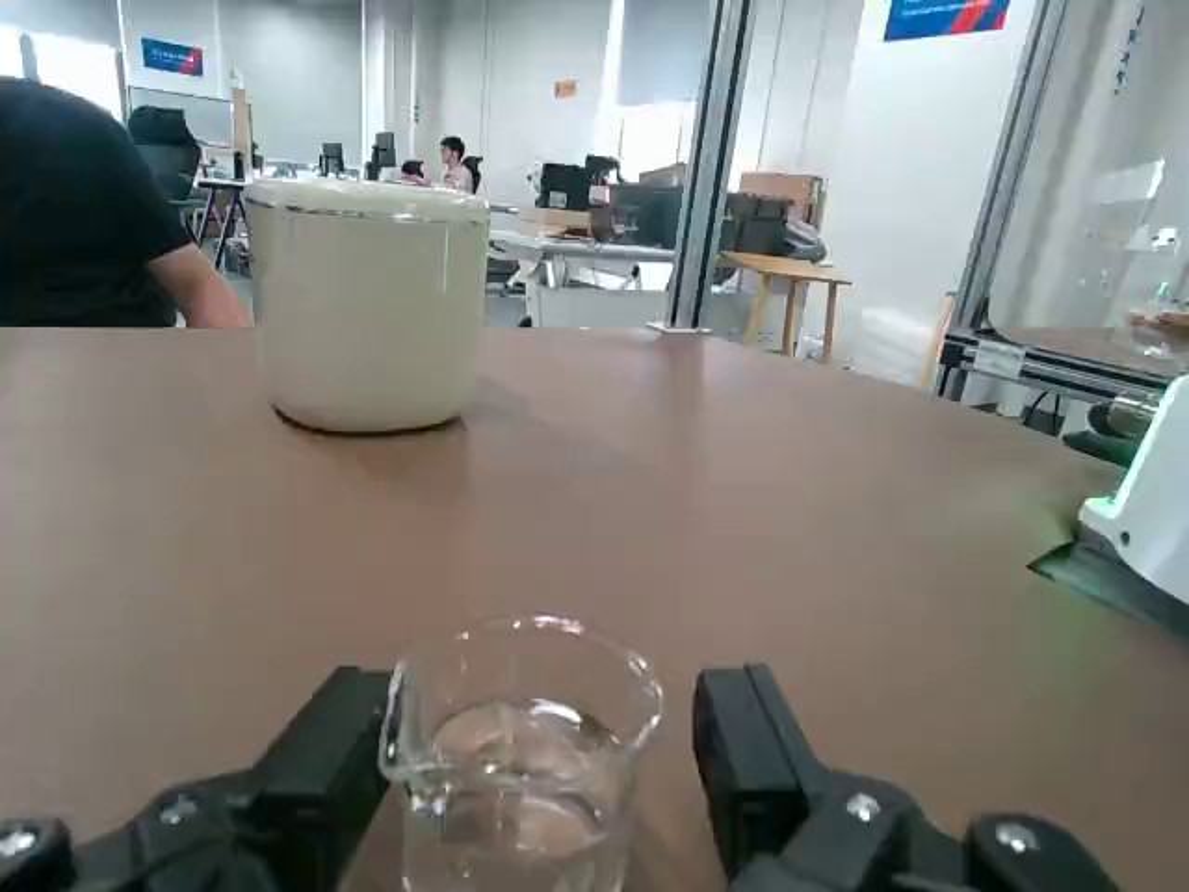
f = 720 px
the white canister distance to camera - 15.0 inches.
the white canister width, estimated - 5.0 inches.
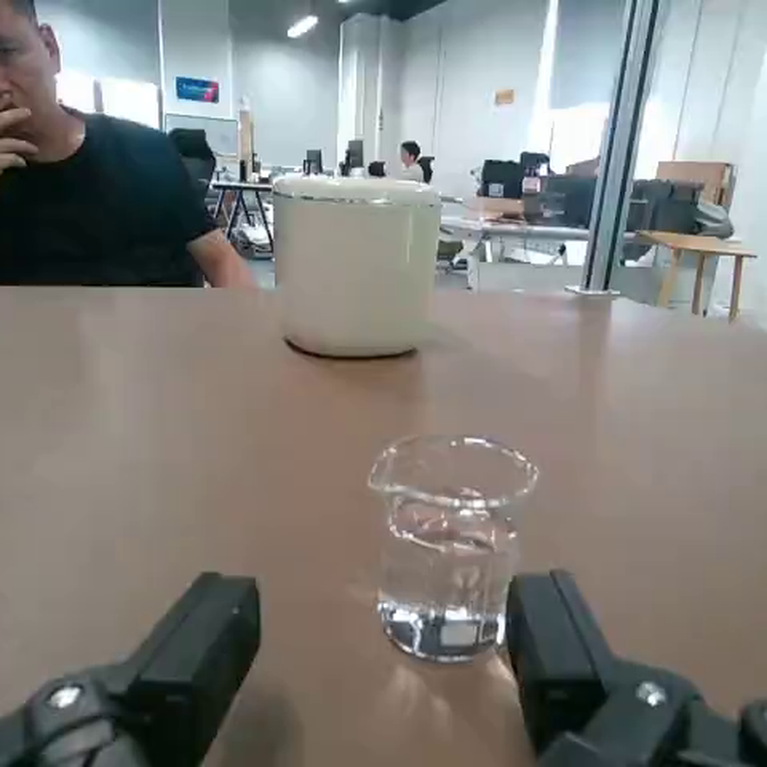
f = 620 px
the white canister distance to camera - 18.2 inches.
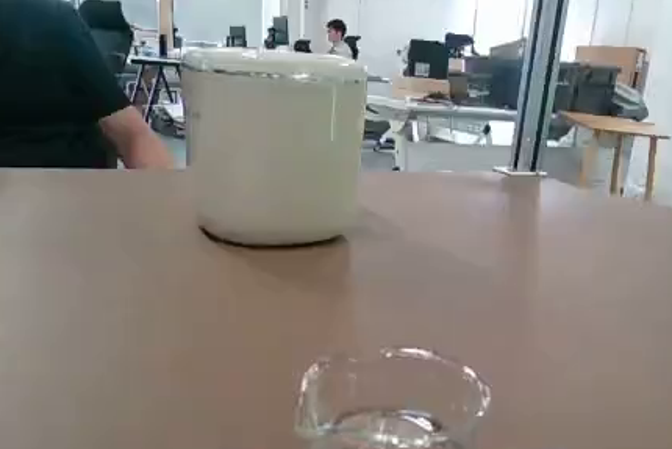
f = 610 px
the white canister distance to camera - 16.3 inches.
